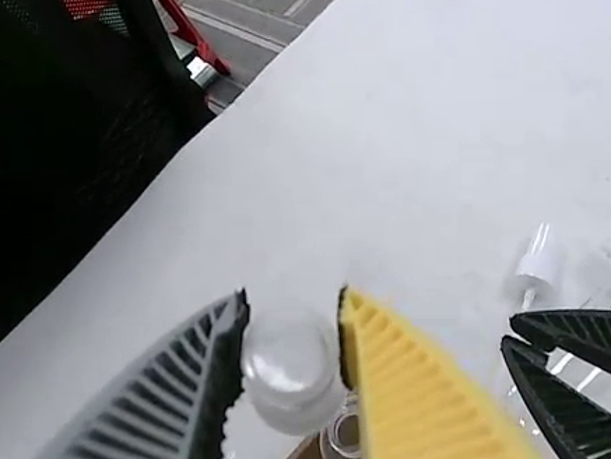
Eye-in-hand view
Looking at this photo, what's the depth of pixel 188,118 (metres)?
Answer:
0.672 m.
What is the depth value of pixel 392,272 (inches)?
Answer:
17.3 in.
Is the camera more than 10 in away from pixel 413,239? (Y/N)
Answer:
Y.
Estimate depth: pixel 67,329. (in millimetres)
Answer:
480 mm.
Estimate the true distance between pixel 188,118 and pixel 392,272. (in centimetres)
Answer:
33.4 cm.
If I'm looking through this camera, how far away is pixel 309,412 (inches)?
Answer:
5.0 in.
